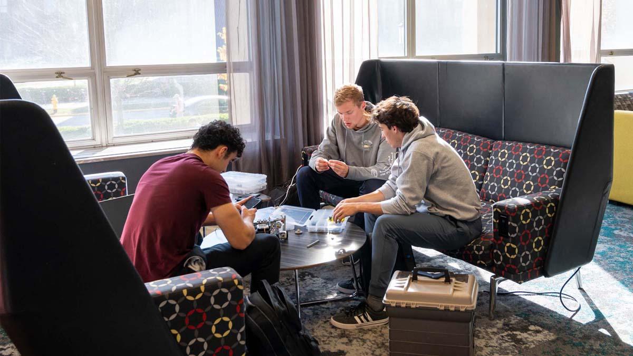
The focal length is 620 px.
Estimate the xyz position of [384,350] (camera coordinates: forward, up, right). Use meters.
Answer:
(2.61, -0.72, 0.29)

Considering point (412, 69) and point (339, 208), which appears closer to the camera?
point (339, 208)

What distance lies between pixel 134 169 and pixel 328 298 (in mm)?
1753

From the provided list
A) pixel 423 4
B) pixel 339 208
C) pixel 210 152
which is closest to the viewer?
pixel 210 152

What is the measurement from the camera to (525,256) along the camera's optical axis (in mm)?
2801

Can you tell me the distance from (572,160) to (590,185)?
0.71ft

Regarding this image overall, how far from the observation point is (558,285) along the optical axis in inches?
127

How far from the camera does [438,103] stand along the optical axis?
4008 millimetres

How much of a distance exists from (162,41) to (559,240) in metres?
2.87

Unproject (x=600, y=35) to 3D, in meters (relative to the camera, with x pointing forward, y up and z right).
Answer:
(6.20, 1.42, 2.82)

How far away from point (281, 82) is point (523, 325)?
2420mm

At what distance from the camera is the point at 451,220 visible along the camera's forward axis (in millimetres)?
2867

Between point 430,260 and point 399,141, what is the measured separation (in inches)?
38.6

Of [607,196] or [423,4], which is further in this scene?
[423,4]

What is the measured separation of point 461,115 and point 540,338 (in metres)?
1.60

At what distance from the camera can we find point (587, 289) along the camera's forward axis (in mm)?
3172

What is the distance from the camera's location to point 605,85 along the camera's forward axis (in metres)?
2.79

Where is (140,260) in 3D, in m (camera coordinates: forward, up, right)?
(2.23, -0.30, -0.63)

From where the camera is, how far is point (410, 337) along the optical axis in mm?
2445

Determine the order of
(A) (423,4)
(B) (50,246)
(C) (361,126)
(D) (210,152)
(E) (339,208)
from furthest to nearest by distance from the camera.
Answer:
(A) (423,4), (C) (361,126), (E) (339,208), (D) (210,152), (B) (50,246)

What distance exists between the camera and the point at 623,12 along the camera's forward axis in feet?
22.2

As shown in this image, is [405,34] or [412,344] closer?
[412,344]

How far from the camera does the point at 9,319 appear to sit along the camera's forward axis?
1.56 metres
